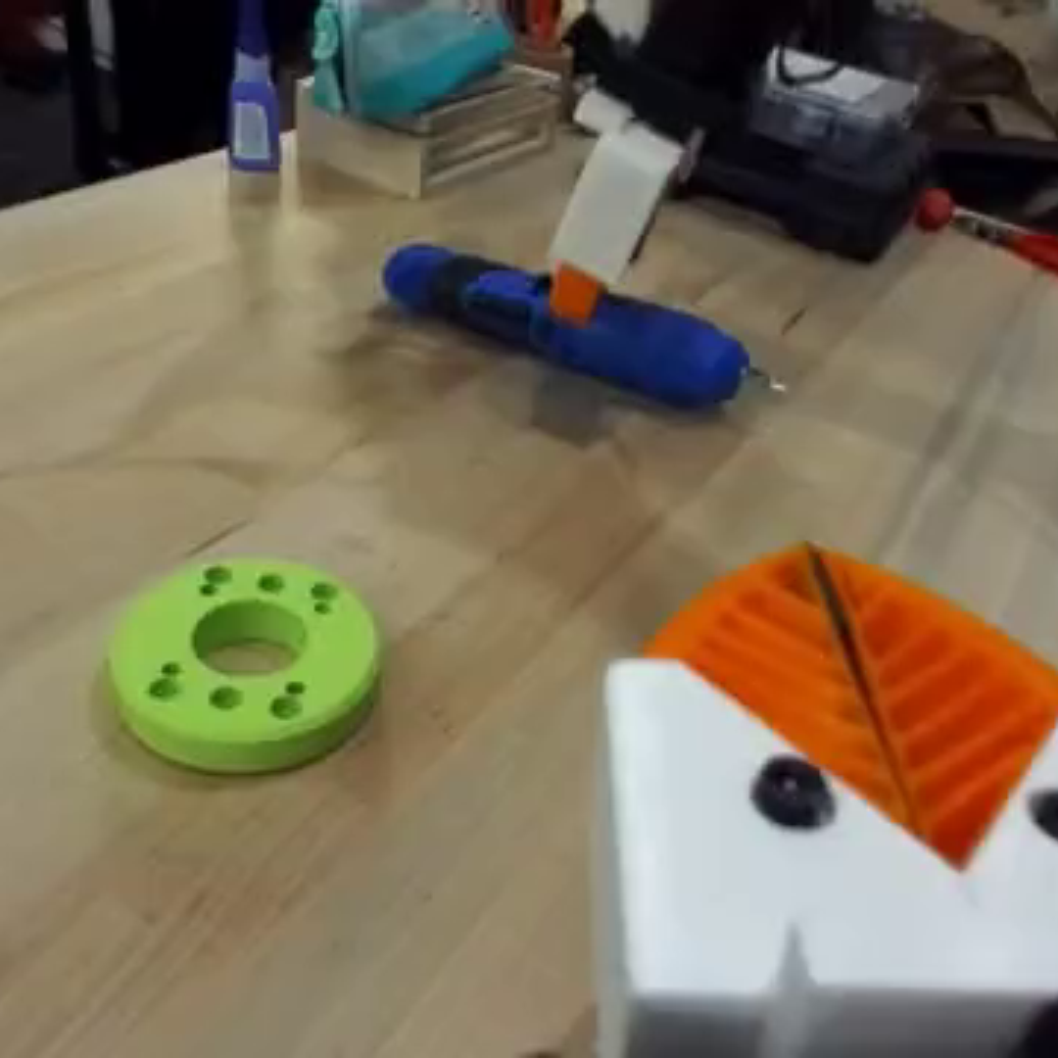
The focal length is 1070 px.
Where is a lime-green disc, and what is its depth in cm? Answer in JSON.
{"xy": [230, 721], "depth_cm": 33.4}
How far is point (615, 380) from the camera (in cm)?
57.1
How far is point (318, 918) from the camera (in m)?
0.307
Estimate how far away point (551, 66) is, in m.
0.898
